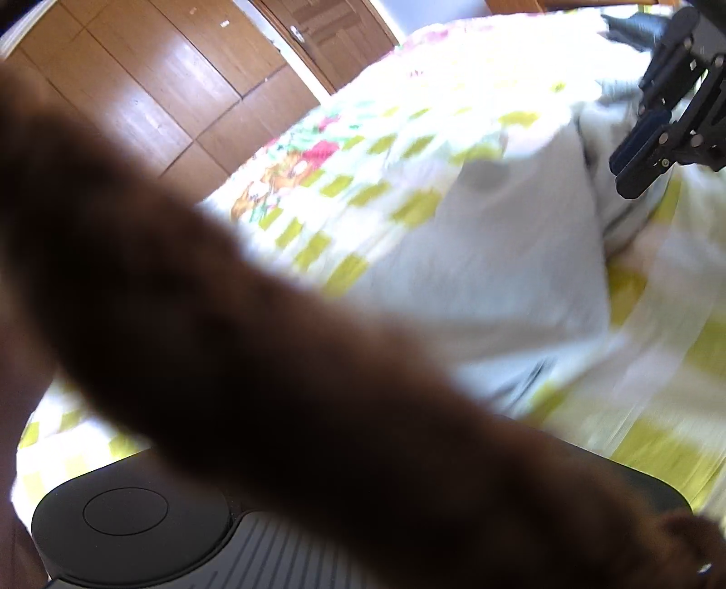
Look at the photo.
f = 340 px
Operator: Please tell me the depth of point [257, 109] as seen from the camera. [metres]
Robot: Approx. 1.944 meters
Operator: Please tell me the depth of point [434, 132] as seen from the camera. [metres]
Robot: Approx. 0.453 meters
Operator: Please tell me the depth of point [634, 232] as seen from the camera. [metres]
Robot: Approx. 0.196 meters
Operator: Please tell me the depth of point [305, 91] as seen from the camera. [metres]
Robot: Approx. 2.033 meters
